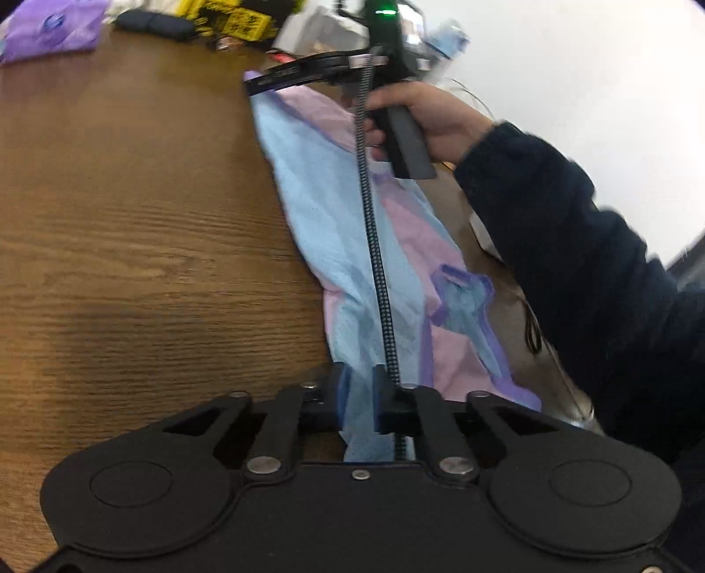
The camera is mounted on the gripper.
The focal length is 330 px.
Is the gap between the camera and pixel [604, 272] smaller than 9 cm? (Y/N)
N.
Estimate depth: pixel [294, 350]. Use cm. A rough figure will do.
Approximately 17 cm.
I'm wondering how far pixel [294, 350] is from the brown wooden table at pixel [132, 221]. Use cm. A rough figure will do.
Approximately 12 cm.
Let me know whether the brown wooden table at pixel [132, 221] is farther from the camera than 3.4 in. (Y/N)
Y.
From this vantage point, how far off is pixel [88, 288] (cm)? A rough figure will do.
Approximately 12 cm.
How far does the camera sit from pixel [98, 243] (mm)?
Approximately 131 mm.
